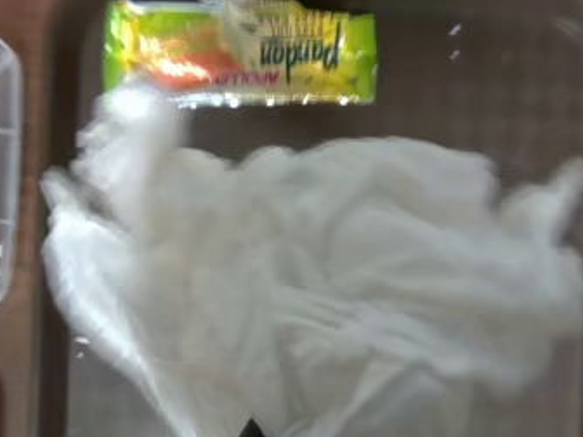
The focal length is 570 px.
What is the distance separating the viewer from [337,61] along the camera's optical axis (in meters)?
0.279

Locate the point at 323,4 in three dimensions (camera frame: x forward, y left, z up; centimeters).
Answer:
(29.4, -1.6, 11.0)

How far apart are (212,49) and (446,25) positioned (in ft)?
0.405

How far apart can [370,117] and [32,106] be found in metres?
0.173

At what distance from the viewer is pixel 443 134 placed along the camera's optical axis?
11.77 inches

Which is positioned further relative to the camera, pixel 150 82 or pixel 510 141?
pixel 510 141

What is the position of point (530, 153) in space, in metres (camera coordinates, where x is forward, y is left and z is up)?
(0.302, -0.127, 0.034)

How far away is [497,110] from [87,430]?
0.273 metres

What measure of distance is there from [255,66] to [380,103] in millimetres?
69

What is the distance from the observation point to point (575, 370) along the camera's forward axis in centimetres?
30.2

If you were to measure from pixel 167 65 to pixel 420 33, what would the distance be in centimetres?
13.2

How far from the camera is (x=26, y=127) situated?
28.4 cm

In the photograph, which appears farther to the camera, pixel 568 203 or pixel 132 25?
pixel 568 203

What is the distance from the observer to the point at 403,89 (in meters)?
0.298

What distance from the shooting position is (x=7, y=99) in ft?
0.925

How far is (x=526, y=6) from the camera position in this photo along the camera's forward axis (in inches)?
11.81

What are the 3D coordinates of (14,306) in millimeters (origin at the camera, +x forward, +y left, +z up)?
(286, 143, -45)

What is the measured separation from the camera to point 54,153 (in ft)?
0.940

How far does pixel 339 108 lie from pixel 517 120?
9.6cm

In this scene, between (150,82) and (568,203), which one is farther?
(568,203)

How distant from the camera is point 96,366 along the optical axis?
11.31 inches
